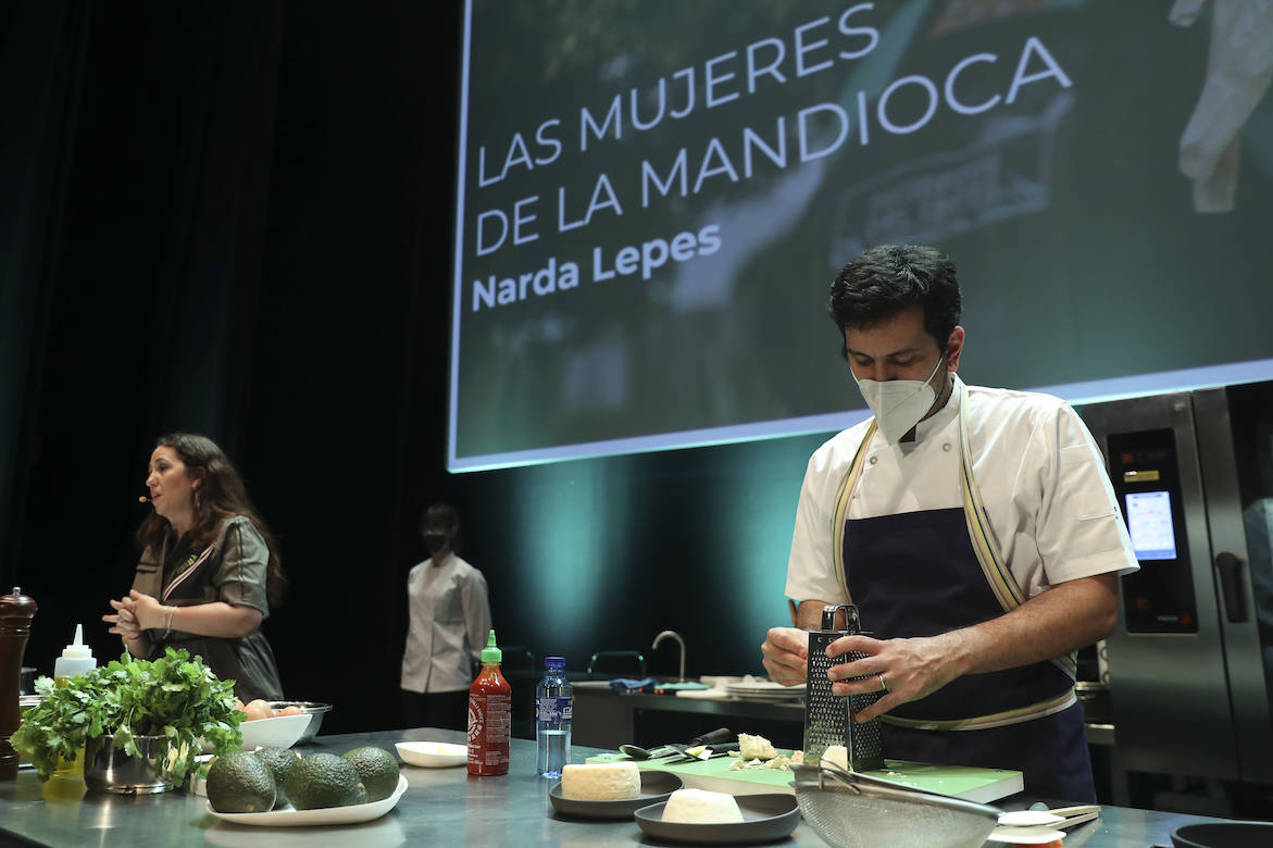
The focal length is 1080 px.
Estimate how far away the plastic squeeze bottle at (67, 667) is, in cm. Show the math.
Endpoints: (80, 623), (63, 775)
Actual size ≈ 22.4 cm
Size in the image = √((80 - 63)² + (775 - 623)²) = 153 px
Distance = focal length × actual size / size in the image = 1080 × 22.4 / 153 = 158.1 cm
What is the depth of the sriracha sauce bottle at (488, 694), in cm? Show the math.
Endpoints: (493, 630), (488, 775)
Actual size ≈ 19.4 cm
Size in the image = √((493 - 488)² + (775 - 630)²) = 145 px
Distance = focal length × actual size / size in the image = 1080 × 19.4 / 145 = 144.5 cm
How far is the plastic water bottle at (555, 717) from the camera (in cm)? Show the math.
Endpoints: (553, 656), (553, 779)
Actual size ≈ 16.2 cm
Size in the image = 779 - 656 = 123 px
Distance = focal length × actual size / size in the image = 1080 × 16.2 / 123 = 142.2 cm
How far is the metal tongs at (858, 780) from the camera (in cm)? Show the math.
Endpoints: (796, 790), (930, 792)
Actual size ≈ 11.3 cm
Size in the image = √((930 - 796)² + (792 - 790)²) = 134 px
Distance = focal length × actual size / size in the image = 1080 × 11.3 / 134 = 91.1 cm
